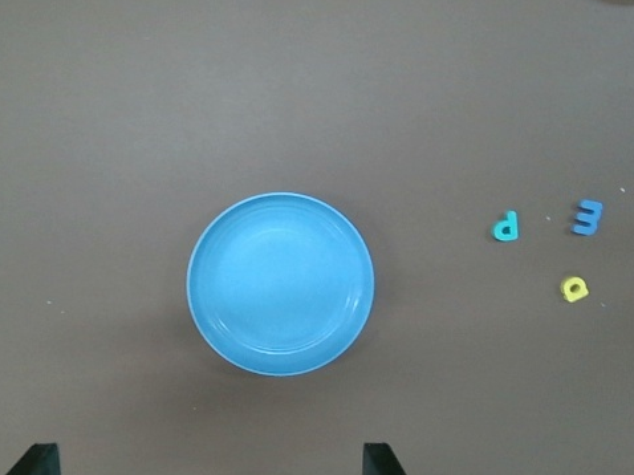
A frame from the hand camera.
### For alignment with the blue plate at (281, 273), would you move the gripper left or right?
Right.

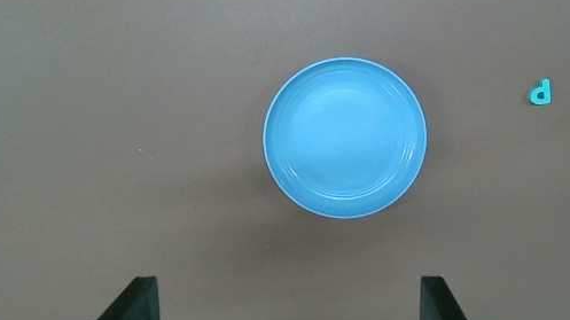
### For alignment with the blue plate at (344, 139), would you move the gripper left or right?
Right.

